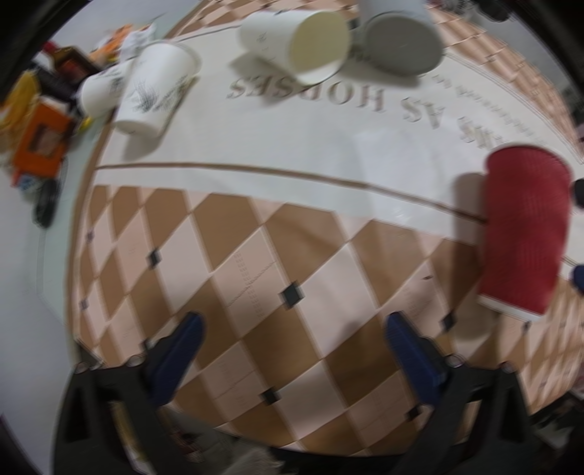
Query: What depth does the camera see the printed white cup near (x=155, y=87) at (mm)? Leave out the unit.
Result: 128
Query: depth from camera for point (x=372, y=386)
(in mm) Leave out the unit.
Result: 132
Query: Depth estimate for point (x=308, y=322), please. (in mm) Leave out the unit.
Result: 142
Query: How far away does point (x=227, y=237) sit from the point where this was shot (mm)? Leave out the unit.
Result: 154
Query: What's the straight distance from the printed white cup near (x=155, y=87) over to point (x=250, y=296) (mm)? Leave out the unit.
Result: 194
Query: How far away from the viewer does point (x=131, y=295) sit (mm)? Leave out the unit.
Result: 160
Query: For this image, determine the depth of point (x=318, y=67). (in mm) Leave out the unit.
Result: 150
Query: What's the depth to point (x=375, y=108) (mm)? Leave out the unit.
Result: 150
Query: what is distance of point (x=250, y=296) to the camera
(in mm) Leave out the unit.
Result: 148
